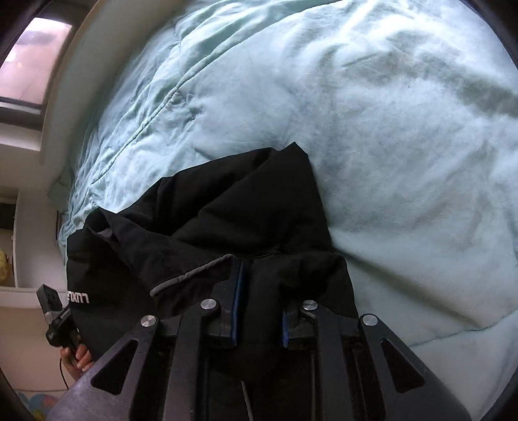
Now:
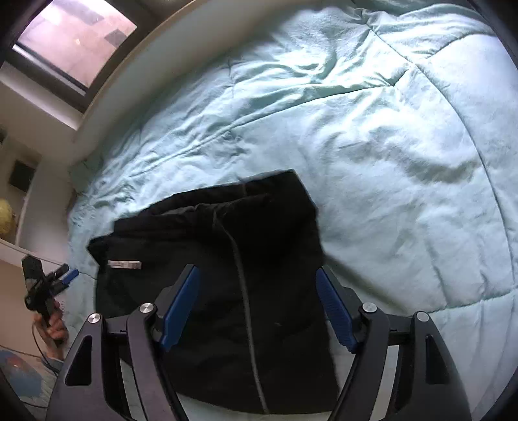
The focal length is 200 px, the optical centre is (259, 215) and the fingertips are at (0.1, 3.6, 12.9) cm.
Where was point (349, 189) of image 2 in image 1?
[381, 130]
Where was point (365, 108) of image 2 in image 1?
[365, 14]
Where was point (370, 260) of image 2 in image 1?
[434, 256]
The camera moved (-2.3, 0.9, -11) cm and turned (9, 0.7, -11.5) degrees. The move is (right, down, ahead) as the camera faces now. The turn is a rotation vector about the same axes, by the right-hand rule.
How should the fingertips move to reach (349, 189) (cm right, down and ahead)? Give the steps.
In image 1: (381, 130)
Lens distortion: too large to triangulate
Depth ≈ 21.6 cm
Right of the camera ≈ 10.6 cm
Down from the camera ≈ -3.0 cm
Offset = (right, down, depth) − fingertips = (10.6, -3.0, 21.6) − (0.1, 3.6, 12.9) = (10.5, -6.6, 8.7) cm
Between the fingers? no
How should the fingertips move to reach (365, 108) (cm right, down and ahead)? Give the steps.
In image 1: (365, 14)
Lens distortion: too large to triangulate
Depth ≈ 22.3 cm
Right of the camera ≈ 14.9 cm
Down from the camera ≈ -15.1 cm
Offset = (right, down, depth) − fingertips = (14.9, -15.1, 22.3) − (0.1, 3.6, 12.9) = (14.8, -18.7, 9.4) cm
Between the fingers? no
